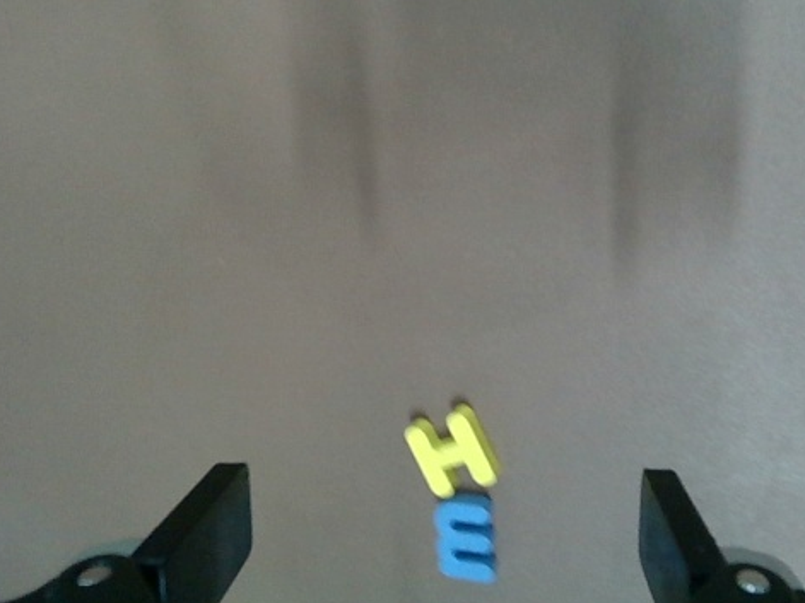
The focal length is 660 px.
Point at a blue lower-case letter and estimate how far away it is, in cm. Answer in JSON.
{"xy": [462, 518], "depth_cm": 27.4}
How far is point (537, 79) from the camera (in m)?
0.232
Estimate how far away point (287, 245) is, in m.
0.276
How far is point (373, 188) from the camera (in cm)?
25.9
